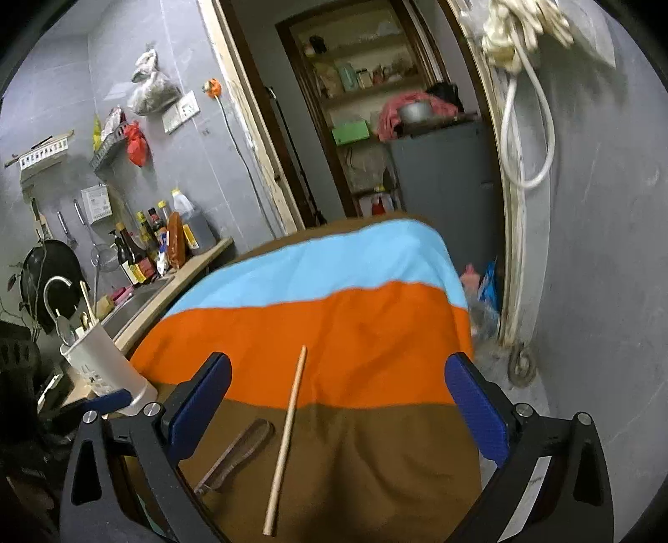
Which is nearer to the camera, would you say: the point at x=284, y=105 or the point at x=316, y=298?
The point at x=316, y=298 is the nearer one.
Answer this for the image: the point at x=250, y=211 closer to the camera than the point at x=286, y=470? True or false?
False.
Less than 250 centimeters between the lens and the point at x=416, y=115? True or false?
True.
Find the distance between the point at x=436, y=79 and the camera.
It's about 125.2 centimeters away.
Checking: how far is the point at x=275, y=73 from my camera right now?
Its depth is about 143.6 centimeters.
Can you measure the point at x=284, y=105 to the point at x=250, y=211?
The distance is about 136.1 centimeters.
